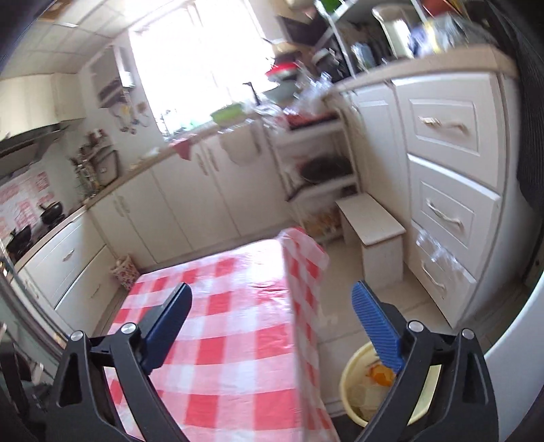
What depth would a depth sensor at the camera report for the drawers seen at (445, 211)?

around 15.3 in

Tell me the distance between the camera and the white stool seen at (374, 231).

around 26.9 in

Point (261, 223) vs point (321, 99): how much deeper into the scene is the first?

around 18.9 in

